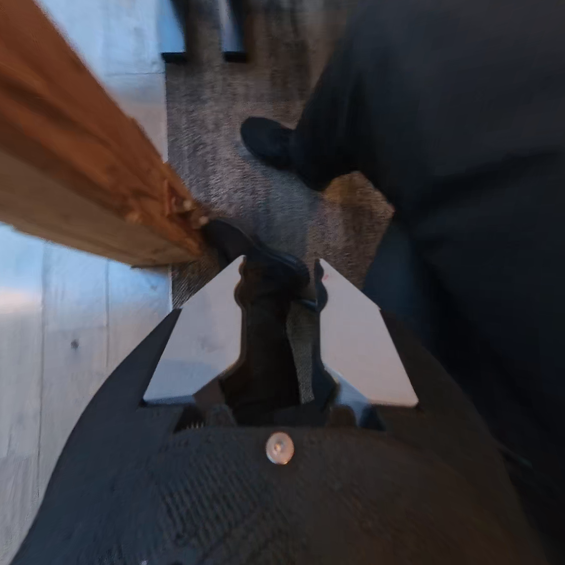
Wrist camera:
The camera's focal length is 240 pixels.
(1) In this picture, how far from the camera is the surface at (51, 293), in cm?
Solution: 63.9
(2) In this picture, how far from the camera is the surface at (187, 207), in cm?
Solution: 51.1
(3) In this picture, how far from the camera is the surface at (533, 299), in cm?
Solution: 12.5
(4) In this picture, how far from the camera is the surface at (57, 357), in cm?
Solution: 62.1
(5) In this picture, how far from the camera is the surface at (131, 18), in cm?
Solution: 74.4
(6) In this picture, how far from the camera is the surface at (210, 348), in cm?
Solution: 7.7
